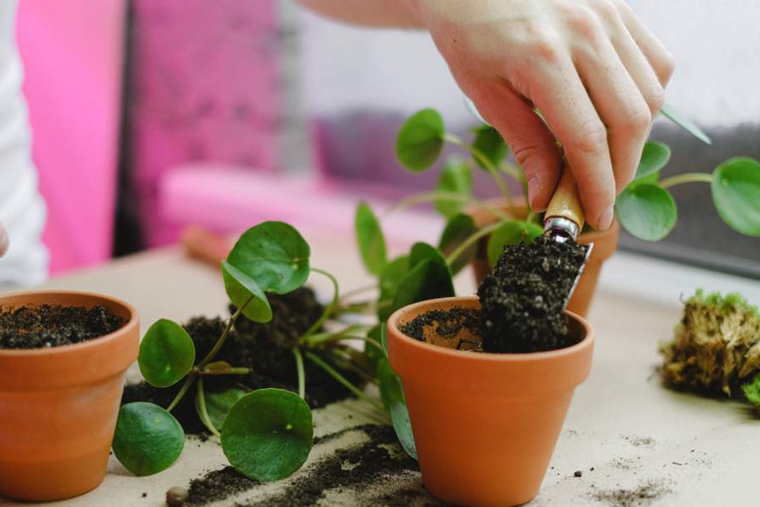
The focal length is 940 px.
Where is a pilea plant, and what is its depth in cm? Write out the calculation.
Position in the image: (241, 412)
Edges: (135, 473), (334, 282)
Span in pixels = sqrt((334 - 135)^2 + (473 - 282)^2) = 276 px
Real span ≈ 13.3 cm
Depth = focal length * real span / span in pixels = 940 * 13.3 / 276 = 45.3 cm
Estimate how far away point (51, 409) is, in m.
0.399
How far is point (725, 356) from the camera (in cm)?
52.0
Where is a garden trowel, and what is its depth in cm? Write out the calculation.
Position in the image: (565, 218)
Edges: (564, 168), (567, 304)
Span in pixels = sqrt((567 - 564)^2 + (304 - 168)^2) = 136 px
Real span ≈ 6.6 cm
Depth = focal length * real span / span in pixels = 940 * 6.6 / 136 = 45.6 cm
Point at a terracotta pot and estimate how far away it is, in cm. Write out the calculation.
Position in the image: (484, 408)
Edges: (400, 310), (543, 479)
Span in pixels = sqrt((543 - 400)^2 + (479 - 310)^2) = 221 px
Real span ≈ 9.6 cm
Depth = focal length * real span / span in pixels = 940 * 9.6 / 221 = 40.8 cm
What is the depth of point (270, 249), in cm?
46.7
